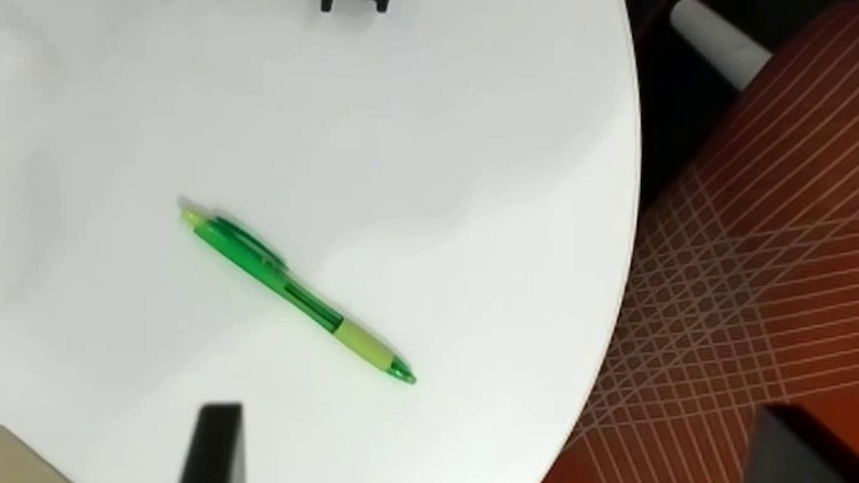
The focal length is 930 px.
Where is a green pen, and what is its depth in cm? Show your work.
Pixel: (216, 231)
Endpoints: (185, 206), (415, 378)
Apparent size = √((415 − 185)² + (378 − 206)²) = 287 px
Actual size ≈ 13.8 cm
Depth = focal length × actual size ÷ apparent size = 930 × 13.8 ÷ 287 = 44.7 cm
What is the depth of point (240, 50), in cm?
40.0
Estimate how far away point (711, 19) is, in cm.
105.3
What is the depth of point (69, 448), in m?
0.470
